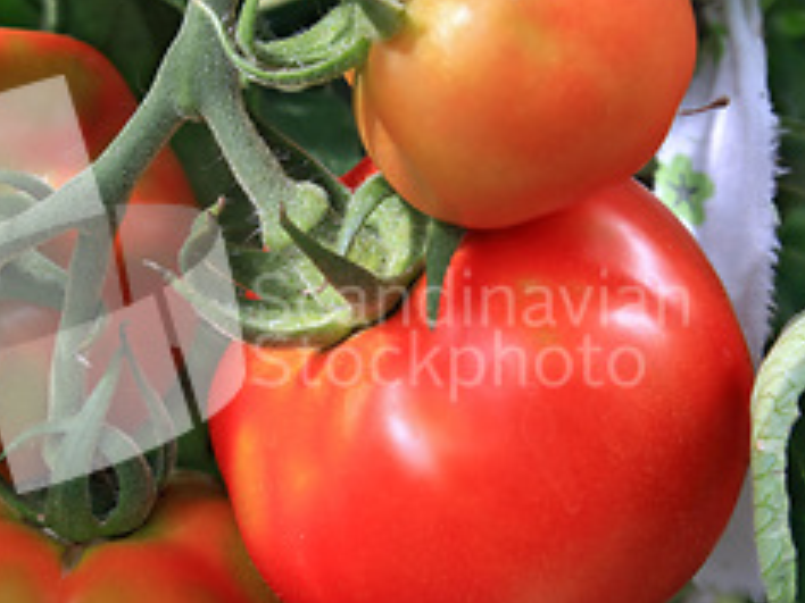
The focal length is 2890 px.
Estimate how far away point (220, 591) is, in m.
0.48
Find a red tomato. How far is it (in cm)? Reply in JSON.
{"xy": [499, 447], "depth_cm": 42.4}
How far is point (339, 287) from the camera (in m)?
0.43
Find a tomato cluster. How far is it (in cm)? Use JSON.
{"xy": [393, 424], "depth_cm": 42.9}
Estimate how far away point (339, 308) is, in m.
0.43
